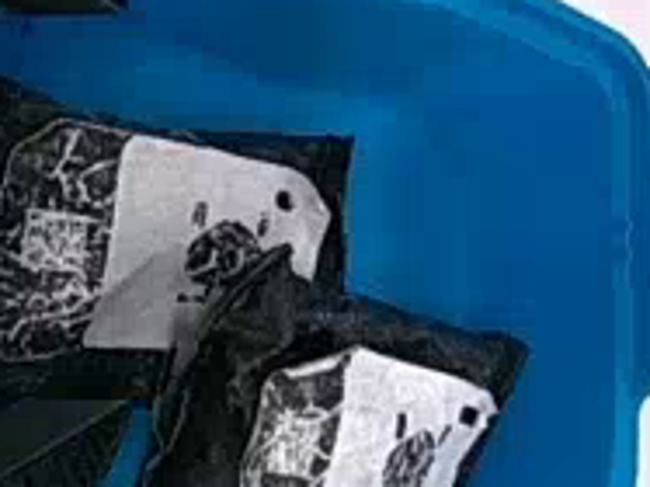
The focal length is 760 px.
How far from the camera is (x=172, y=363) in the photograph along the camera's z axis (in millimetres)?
198

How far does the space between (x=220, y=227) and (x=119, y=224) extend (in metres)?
0.03

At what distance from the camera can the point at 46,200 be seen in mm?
178

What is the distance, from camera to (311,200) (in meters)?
0.22

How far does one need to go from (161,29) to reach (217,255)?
0.08 meters

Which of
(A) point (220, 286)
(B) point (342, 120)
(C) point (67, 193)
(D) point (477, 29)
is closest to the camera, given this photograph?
(C) point (67, 193)

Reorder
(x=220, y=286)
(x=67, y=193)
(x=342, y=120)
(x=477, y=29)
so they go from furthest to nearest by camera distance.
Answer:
(x=342, y=120)
(x=477, y=29)
(x=220, y=286)
(x=67, y=193)

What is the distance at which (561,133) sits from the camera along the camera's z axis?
10.50 inches

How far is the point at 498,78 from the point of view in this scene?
0.26m

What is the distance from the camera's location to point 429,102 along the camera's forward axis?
277 millimetres

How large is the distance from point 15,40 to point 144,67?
0.121 feet

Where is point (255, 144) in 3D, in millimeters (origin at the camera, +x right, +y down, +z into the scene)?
(-21, -30, 231)

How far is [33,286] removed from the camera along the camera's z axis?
0.18 meters

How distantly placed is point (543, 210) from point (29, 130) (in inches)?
6.87

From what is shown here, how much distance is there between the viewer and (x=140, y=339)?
0.19 m

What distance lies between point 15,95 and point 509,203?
174mm

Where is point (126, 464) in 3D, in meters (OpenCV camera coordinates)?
(-0.057, 0.064, 0.228)

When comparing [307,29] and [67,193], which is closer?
[67,193]

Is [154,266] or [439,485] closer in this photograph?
[154,266]

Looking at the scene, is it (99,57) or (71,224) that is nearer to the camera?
(71,224)

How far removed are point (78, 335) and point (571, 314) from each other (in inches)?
6.35

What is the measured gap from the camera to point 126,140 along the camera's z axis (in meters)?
0.19

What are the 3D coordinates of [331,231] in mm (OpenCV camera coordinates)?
(3, -4, 231)
